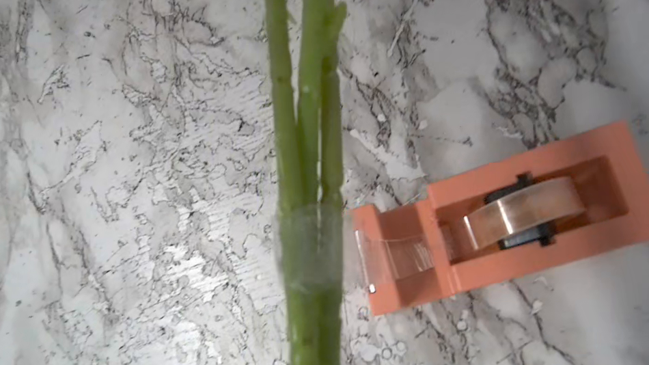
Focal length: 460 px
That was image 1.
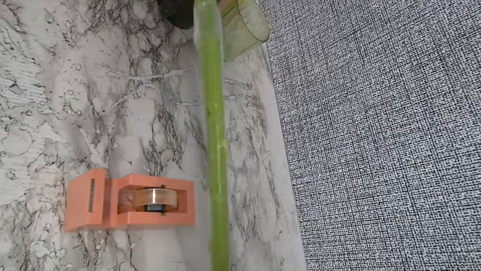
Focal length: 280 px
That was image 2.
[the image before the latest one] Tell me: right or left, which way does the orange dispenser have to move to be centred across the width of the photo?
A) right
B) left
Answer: B
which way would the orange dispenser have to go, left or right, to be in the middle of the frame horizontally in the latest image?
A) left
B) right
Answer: B
